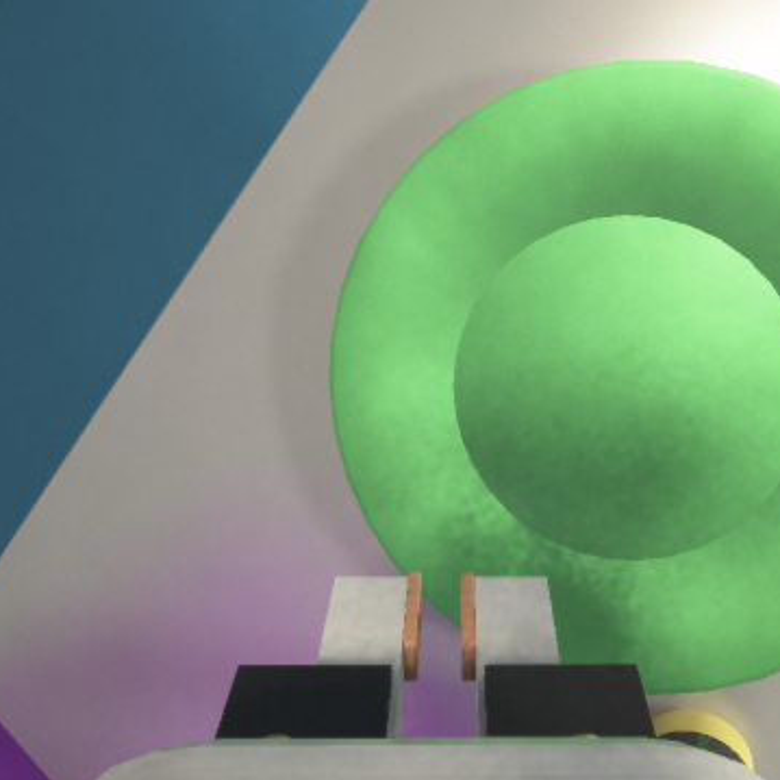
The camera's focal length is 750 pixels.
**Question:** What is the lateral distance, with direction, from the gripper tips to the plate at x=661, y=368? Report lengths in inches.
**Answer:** right by 3.1 in

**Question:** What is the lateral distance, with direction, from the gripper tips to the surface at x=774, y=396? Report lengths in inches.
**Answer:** right by 4.6 in

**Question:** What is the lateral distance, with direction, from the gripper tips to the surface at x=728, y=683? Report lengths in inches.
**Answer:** right by 4.1 in

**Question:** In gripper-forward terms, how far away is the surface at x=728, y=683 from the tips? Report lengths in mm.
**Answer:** around 92 mm

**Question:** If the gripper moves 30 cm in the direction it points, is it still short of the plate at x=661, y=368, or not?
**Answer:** no

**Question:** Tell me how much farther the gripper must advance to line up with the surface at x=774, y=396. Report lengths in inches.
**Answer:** around 5.3 in

